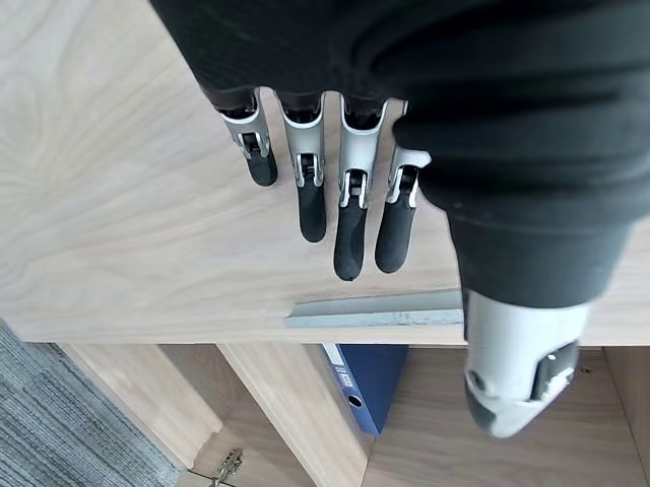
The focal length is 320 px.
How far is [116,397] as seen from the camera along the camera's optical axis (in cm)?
63.0

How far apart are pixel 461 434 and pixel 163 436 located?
0.606 m

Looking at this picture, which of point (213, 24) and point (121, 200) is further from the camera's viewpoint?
point (121, 200)

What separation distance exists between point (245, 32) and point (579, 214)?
0.237ft

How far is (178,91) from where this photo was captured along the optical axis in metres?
0.181

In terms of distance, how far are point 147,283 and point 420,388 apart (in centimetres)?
52.8

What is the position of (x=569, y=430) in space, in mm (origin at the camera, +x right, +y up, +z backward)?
(349, -250, -468)

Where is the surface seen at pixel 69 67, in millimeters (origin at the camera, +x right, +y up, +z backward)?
(-167, 124, -200)

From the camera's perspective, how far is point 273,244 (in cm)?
21.4

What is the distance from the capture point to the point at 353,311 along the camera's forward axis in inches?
8.05

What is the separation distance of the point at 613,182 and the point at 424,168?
0.033 m

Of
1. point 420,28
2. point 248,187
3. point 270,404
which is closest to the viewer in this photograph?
point 420,28

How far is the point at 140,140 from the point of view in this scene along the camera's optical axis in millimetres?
209

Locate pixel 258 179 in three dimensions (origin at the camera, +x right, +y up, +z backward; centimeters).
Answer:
(-3.9, 4.3, -16.5)

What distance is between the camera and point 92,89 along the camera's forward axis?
0.203 m

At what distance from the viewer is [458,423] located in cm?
53.8

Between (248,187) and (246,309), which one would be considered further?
(246,309)

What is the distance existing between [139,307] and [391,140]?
12.21 inches

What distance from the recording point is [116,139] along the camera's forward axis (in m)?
0.217

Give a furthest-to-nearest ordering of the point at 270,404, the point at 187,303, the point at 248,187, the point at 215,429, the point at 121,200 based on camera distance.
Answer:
the point at 215,429, the point at 270,404, the point at 187,303, the point at 121,200, the point at 248,187

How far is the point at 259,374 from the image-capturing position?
15.22 inches

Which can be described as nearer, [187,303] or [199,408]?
[187,303]

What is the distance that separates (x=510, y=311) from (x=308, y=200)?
0.347 feet
